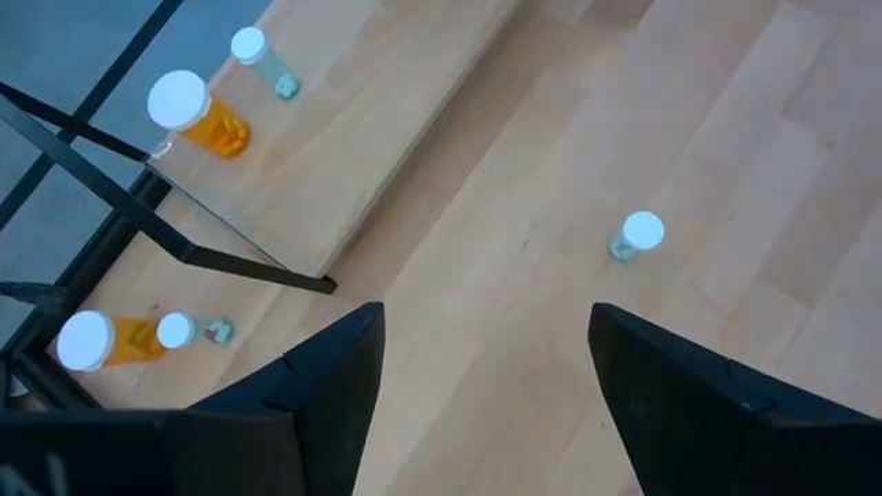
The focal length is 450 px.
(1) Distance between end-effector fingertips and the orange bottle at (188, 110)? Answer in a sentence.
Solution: The fingertips are 12.3 inches from the orange bottle at (188, 110).
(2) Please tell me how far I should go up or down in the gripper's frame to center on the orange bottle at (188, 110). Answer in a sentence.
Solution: For the arm to point straight at the orange bottle at (188, 110), its up/down shift in the gripper's frame is 1.7 inches up.
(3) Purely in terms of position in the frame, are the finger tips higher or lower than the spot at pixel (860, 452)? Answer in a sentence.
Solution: The finger tips are higher in the frame.
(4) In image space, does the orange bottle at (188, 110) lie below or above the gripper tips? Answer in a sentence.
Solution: The orange bottle at (188, 110) appears above the gripper tips in the image.
